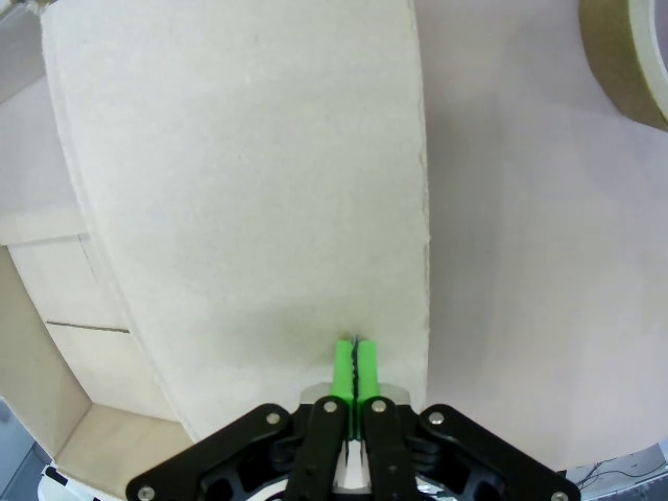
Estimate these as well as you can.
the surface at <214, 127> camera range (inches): 4.5
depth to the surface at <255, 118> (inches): 4.4
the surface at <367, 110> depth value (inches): 4.0
